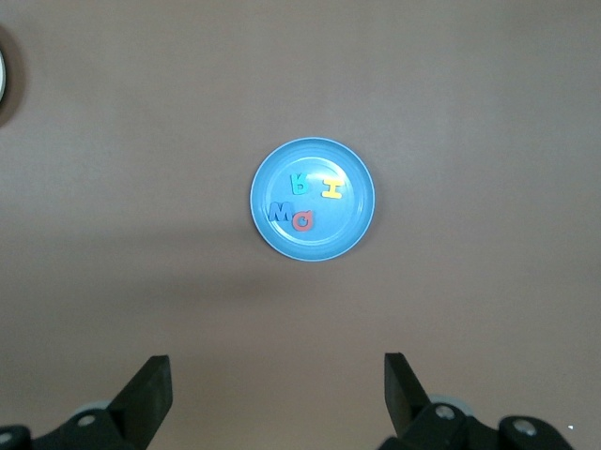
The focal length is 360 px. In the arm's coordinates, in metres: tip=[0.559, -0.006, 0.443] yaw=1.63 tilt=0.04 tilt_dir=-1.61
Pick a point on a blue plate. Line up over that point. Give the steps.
Blue plate: at (312, 191)
Spot straight below the gripper: (304, 232)
Gap right in the picture ~ 0.013 m
Gap up in the picture ~ 0.067 m
Picture right, in the arm's axes = (cos(yaw), sin(yaw)) = (cos(1.63), sin(1.63)) = (-0.059, 0.998)
Picture up, in the arm's axes = (-sin(yaw), cos(yaw)) = (-0.998, -0.059)
Move = gap right * picture right + gap up * picture up = 0.013 * (-0.059, 0.998) + 0.067 * (-0.998, -0.059) = (-0.068, 0.009) m
Goal = tip + move = (0.559, -0.006) + (-0.068, 0.009) = (0.491, 0.003) m
Length of the move = sqrt((-0.068)**2 + 0.009**2) = 0.069 m
Lined up already (within 0.02 m)? 0.069 >= 0.02, so no
